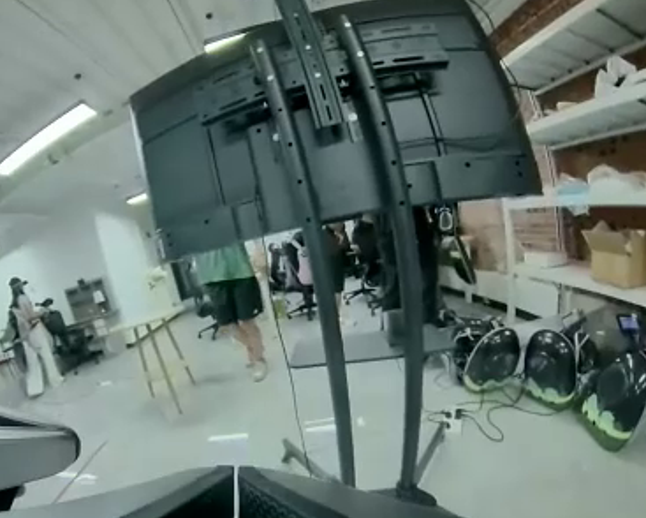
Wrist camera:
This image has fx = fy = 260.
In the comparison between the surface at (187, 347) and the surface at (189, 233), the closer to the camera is the surface at (189, 233).
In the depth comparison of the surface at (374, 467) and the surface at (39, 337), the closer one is the surface at (374, 467).
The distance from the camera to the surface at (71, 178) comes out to 281 centimeters.
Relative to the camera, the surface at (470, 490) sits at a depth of 77 centimeters.
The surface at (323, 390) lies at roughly 167 centimeters from the camera.
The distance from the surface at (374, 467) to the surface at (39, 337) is 392 centimeters.
